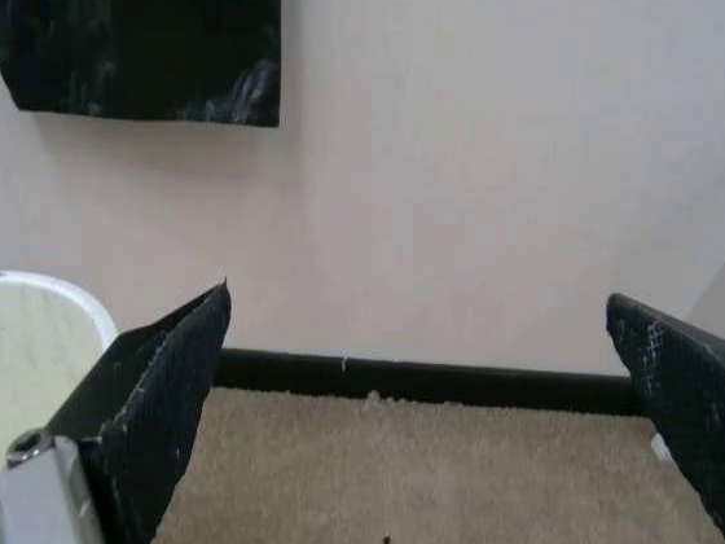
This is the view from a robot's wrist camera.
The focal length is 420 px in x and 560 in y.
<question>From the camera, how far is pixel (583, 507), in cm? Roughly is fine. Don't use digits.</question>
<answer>Fifty centimetres</answer>
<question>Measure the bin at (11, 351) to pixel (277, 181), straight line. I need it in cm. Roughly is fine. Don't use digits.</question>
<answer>Twenty-nine centimetres</answer>
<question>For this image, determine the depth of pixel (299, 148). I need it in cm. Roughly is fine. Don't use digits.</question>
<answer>Fifty centimetres</answer>
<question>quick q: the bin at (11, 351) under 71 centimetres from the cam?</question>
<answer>Yes</answer>
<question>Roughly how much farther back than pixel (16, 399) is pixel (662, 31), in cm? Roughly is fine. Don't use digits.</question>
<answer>Eleven centimetres</answer>
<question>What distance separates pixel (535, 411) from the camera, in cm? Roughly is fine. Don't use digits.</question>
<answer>Fifty-eight centimetres</answer>
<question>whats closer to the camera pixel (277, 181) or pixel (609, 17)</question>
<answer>Pixel (609, 17)</answer>
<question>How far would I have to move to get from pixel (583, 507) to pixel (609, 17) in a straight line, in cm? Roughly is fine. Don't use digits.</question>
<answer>Forty-one centimetres</answer>
